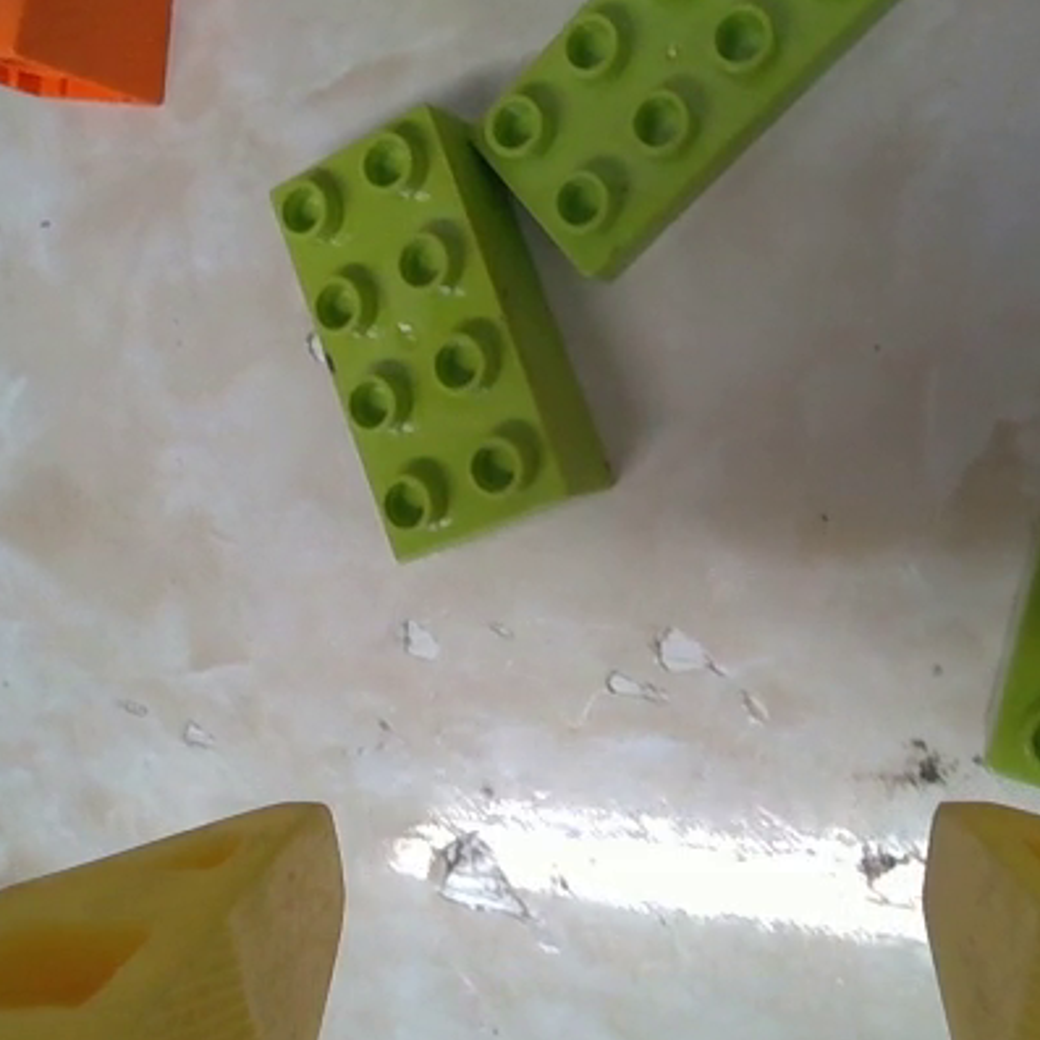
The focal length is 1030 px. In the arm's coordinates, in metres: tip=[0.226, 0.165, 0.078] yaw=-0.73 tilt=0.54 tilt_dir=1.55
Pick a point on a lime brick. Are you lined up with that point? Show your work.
Lime brick: at (454, 375)
Where the gripper would land: (795, 674)
Error right in the image ≈ -0.047 m
Error up in the image ≈ 0.045 m
Image right, in the arm's axes = (cos(yaw), sin(yaw)) = (cos(-0.73), sin(-0.73)) = (0.745, -0.667)
Image up, in the arm's axes = (-sin(yaw), cos(yaw)) = (0.667, 0.745)
Move = error right × image right + error up × image up = -0.047 × (0.745, -0.667) + 0.045 × (0.667, 0.745) = (-0.005, 0.065) m
Goal = tip + move = (0.226, 0.165) + (-0.005, 0.065) = (0.221, 0.230) m
Distance to move = √((-0.005)² + 0.065²) = 0.065 m
Lined up (within 0.02 m)? 0.065 ≥ 0.02, so no
